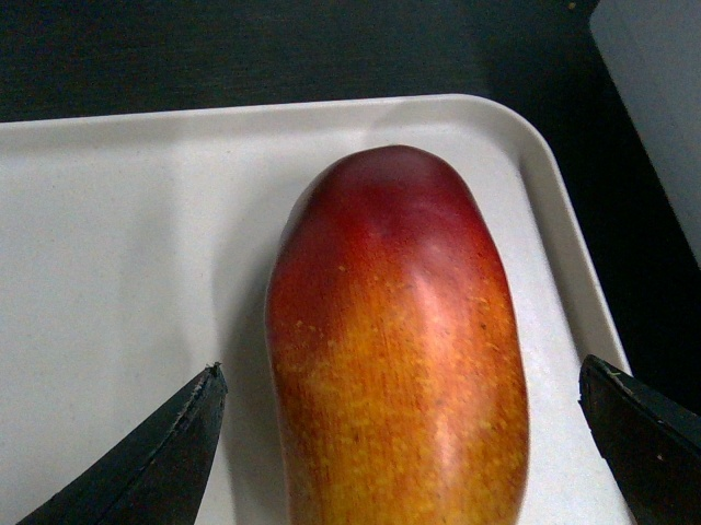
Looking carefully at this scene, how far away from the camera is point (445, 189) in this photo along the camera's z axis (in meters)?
0.104

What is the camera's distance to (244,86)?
6.94 inches

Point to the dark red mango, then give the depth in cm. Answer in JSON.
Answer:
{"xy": [394, 329], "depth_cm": 8.4}

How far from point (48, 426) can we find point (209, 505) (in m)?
0.054

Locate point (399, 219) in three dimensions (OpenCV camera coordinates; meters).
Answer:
(0.008, -0.011, 0.095)

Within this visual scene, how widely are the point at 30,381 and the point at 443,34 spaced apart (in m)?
0.205

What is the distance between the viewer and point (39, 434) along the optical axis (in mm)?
126

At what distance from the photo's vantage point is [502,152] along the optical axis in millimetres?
167

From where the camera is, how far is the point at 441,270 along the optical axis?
9.1 centimetres

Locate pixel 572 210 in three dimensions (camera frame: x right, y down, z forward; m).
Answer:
(0.072, -0.021, 0.151)

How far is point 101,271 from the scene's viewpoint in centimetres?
14.4

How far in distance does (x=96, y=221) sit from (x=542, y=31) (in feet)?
0.665

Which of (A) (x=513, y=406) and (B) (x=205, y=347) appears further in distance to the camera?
(B) (x=205, y=347)

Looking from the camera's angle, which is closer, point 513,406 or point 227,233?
point 513,406

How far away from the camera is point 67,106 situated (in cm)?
16.9

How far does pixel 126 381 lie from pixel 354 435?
0.086m

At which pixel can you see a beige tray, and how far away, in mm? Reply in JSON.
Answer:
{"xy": [111, 219], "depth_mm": 151}

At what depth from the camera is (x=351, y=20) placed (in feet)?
0.641

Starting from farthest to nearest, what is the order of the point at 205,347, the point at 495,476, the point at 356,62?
the point at 356,62, the point at 205,347, the point at 495,476
